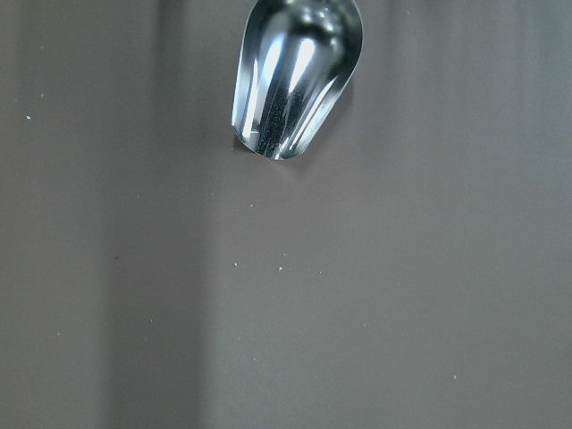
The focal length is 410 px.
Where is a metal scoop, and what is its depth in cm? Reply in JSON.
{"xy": [300, 44], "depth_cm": 34.8}
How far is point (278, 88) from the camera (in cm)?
35.0
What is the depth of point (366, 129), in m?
0.376
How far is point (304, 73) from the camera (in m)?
0.349
